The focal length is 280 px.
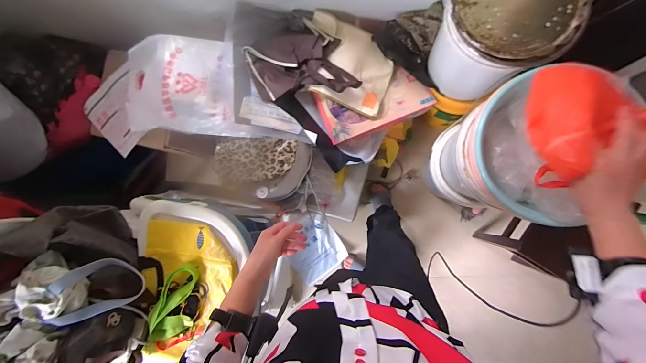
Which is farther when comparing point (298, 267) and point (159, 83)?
point (298, 267)

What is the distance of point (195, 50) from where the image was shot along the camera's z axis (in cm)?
93.8

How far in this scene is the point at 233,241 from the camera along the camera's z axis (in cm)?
70.5

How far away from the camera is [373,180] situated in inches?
57.19

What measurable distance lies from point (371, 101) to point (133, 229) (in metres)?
0.81

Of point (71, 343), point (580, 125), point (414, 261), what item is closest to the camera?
point (580, 125)

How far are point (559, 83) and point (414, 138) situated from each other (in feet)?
3.02

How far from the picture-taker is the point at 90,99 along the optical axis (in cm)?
102.1

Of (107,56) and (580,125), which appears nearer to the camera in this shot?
(580,125)

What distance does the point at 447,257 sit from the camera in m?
1.38

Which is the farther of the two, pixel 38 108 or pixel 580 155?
pixel 38 108

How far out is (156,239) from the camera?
0.72 metres

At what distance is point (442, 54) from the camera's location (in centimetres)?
93.7

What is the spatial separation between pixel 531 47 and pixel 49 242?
3.833 ft

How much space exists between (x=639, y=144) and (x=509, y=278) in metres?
1.01

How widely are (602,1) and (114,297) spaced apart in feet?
4.54

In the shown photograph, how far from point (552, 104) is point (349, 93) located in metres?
0.60

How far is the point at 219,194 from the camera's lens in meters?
1.09

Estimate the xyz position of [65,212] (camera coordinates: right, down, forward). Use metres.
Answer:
(-0.597, 0.072, 0.659)

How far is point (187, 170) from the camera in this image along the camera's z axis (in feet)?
4.26

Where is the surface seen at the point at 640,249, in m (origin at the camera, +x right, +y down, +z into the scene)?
(0.423, 0.091, 0.378)

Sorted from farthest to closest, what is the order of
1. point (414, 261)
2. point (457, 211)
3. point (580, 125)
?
point (457, 211) > point (414, 261) > point (580, 125)

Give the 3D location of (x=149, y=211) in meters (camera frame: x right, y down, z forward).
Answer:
(-0.441, 0.076, 0.724)
